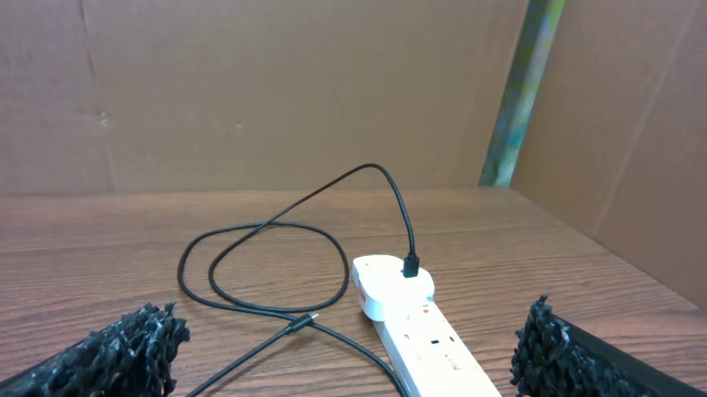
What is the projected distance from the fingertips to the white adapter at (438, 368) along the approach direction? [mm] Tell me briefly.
Roughly 127 millimetres.
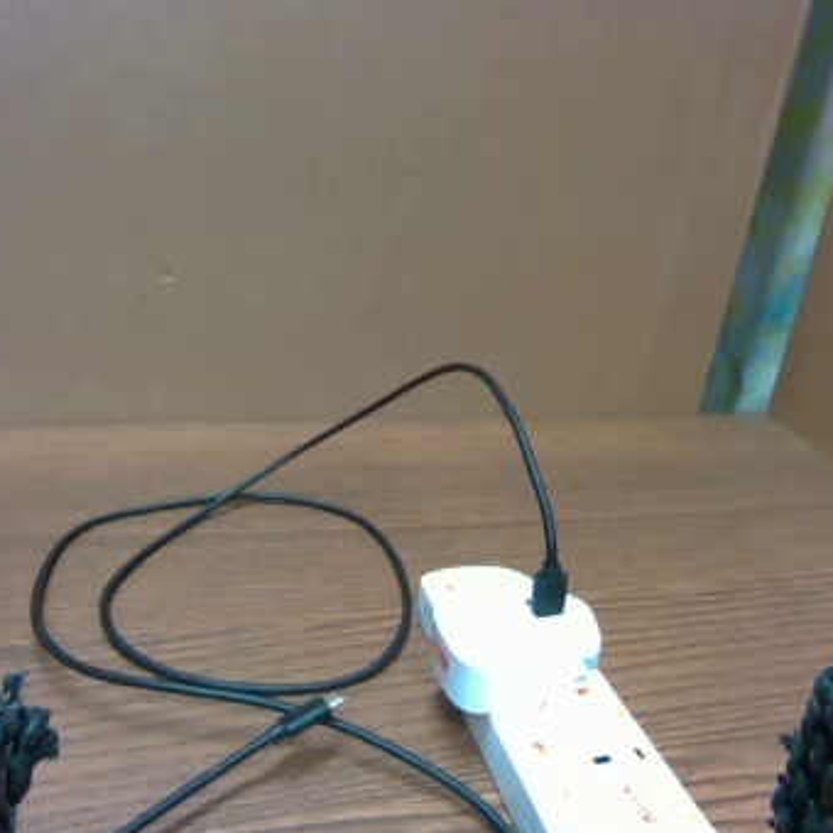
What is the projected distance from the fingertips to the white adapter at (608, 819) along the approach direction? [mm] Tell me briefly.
Roughly 127 millimetres.
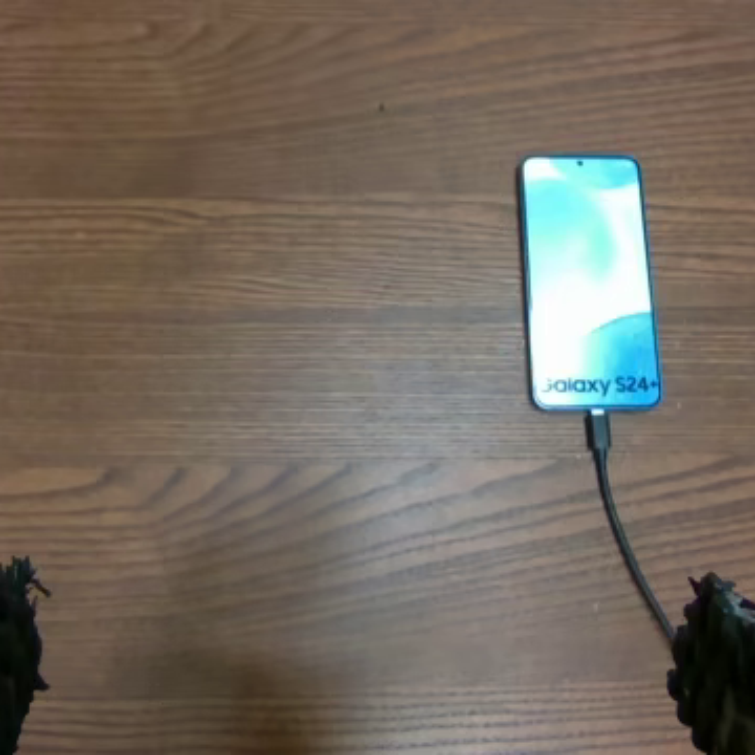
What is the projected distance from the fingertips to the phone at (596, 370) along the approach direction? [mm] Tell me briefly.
Roughly 285 millimetres.
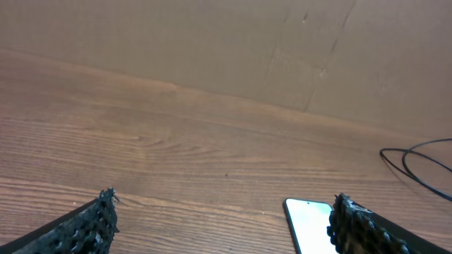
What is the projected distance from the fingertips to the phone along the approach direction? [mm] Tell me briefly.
Roughly 165 millimetres.
